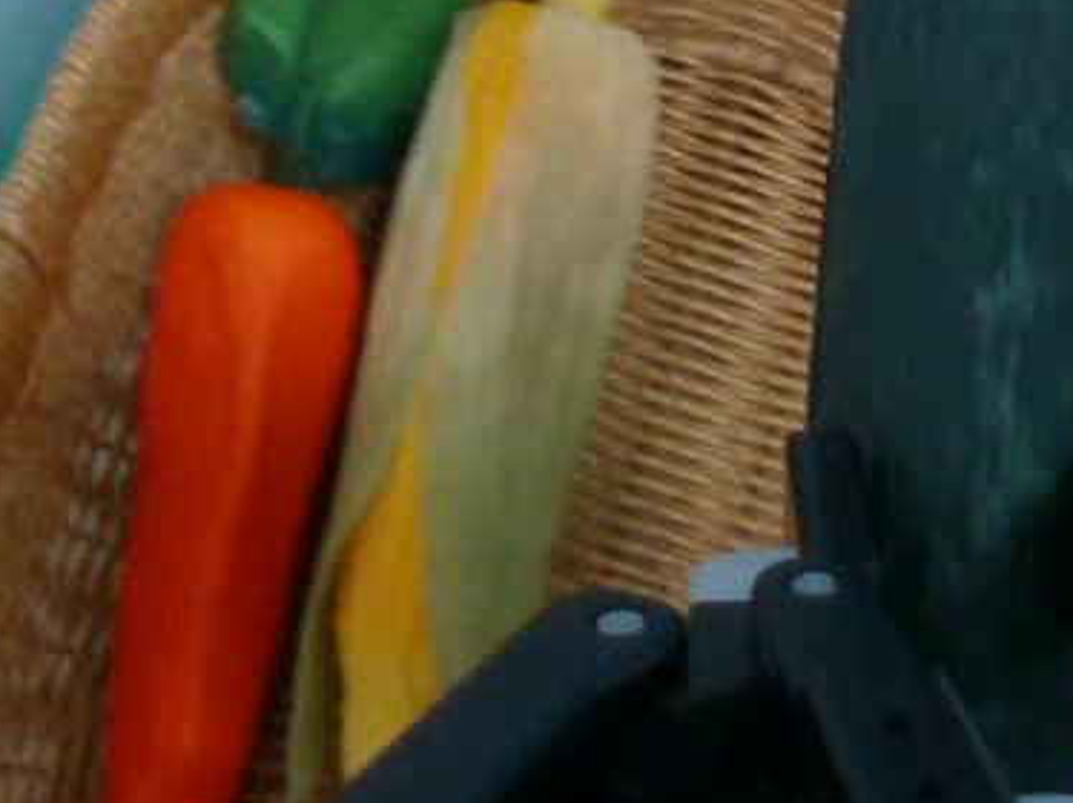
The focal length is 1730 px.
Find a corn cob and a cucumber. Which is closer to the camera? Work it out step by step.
Corn cob: at (489, 391), depth ≈ 35.8 cm
Cucumber: at (976, 193), depth ≈ 17.8 cm
Depths: 17.8 < 35.8
Closer to the camera: cucumber
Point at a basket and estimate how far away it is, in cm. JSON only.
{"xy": [721, 334], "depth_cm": 42.0}
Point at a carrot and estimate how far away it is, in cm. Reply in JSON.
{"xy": [213, 477], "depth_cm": 36.5}
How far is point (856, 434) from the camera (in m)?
0.18
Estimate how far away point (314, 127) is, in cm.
41.1
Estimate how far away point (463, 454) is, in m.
0.35
